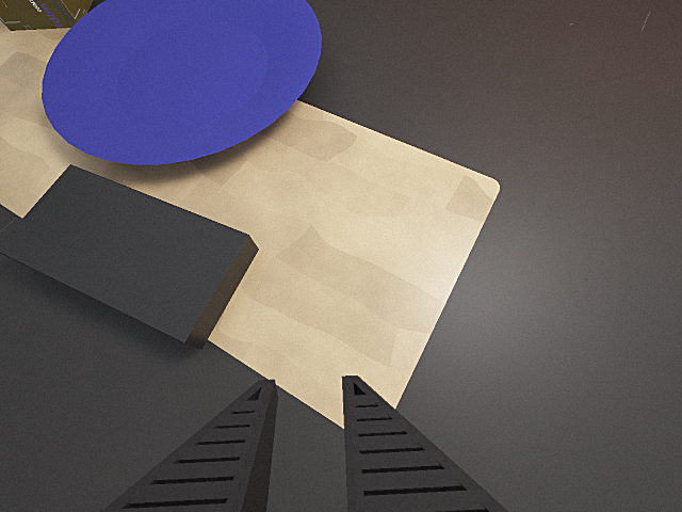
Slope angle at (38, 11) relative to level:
90 degrees
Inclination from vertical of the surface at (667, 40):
90 degrees
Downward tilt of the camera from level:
67 degrees
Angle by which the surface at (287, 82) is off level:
24 degrees
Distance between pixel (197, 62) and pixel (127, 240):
0.213 m
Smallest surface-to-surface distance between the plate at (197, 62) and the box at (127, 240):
0.014 m
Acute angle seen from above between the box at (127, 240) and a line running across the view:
24 degrees
